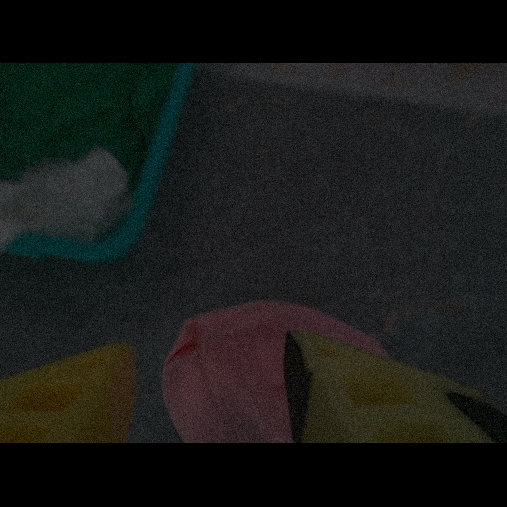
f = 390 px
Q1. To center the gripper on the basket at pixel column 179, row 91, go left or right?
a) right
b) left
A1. b

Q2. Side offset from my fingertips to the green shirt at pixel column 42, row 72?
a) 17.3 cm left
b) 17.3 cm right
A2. a

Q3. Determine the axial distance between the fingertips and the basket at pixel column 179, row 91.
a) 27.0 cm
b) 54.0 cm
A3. a

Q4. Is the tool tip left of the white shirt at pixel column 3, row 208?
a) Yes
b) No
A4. b

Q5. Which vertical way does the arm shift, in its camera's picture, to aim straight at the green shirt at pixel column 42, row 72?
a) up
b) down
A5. a

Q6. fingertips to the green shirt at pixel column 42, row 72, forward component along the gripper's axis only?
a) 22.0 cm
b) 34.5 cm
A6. b

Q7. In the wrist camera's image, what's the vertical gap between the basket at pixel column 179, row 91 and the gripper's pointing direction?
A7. 2.0 cm up

